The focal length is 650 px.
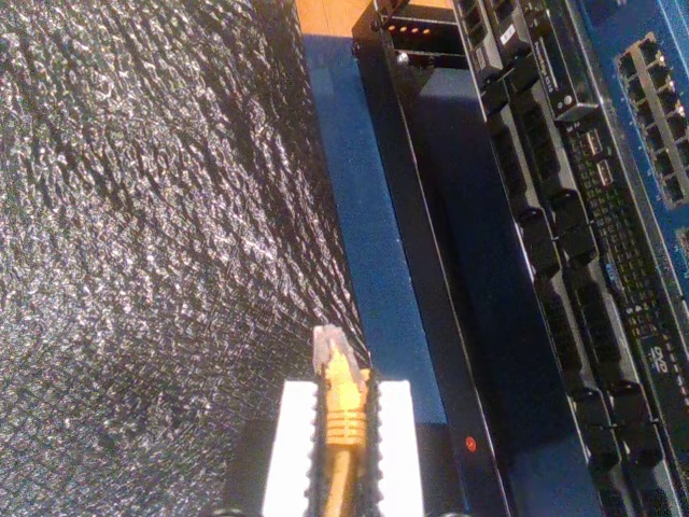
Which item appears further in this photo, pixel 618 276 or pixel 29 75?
pixel 29 75

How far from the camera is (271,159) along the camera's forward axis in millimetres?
454

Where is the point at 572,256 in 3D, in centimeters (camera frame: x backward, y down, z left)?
(-37.8, 0.1, -12.6)

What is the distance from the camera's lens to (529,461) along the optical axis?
0.506 m

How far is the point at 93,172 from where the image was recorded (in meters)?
0.396

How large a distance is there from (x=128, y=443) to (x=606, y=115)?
316 millimetres

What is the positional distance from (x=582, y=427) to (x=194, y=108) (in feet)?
1.025

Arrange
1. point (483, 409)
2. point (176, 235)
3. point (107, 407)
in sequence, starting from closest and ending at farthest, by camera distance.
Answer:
point (107, 407) < point (176, 235) < point (483, 409)

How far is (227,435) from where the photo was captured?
392mm

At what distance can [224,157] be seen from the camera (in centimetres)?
43.6

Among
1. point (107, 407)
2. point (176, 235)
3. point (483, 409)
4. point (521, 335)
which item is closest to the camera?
point (107, 407)

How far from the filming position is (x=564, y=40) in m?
0.363

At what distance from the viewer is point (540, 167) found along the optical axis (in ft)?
1.287

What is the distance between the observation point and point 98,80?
1.343 ft

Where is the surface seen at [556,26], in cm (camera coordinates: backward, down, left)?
(-36.6, -12.7, -11.3)

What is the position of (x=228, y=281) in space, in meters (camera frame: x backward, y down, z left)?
(-0.419, 0.016, 0.079)

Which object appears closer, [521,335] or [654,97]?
[654,97]

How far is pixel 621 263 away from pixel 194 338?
24.9 centimetres

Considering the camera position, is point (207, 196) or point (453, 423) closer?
point (207, 196)

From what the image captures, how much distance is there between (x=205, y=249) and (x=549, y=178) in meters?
0.215

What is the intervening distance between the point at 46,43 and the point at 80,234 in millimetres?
120

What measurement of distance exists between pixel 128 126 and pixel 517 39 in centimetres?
24.2

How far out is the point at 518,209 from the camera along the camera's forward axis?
0.409 metres
